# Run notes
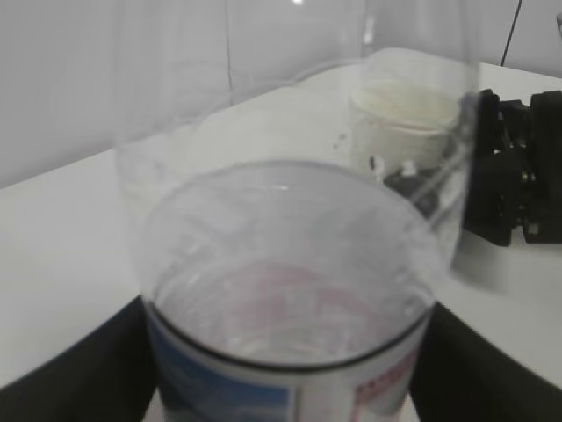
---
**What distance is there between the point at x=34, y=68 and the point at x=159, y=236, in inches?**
About 7.1 inches

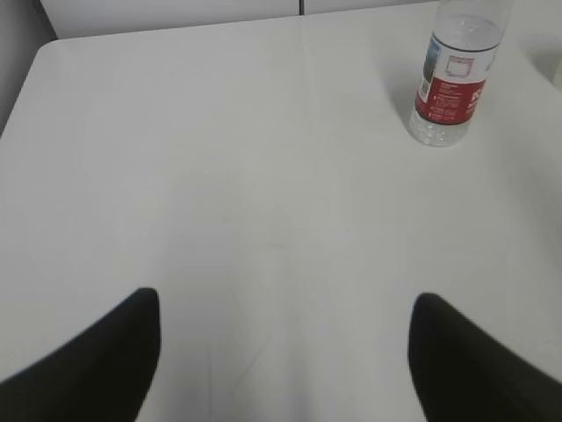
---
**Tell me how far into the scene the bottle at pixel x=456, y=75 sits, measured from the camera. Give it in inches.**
About 16.2 inches

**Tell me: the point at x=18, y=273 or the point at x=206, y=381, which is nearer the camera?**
The point at x=206, y=381

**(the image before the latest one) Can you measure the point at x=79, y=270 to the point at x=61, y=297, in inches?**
About 0.9 inches

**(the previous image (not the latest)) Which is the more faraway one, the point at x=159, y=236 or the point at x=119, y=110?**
The point at x=119, y=110

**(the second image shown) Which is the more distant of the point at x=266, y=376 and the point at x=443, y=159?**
The point at x=443, y=159

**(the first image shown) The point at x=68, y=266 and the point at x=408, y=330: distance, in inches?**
About 8.6 inches

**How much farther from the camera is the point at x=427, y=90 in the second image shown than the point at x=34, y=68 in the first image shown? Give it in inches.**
3.2 inches

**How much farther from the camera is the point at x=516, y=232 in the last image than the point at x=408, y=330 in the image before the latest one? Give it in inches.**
11.3 inches

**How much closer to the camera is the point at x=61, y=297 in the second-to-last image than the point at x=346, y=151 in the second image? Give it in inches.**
9.5 inches

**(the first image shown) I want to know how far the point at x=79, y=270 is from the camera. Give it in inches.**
About 10.2 inches

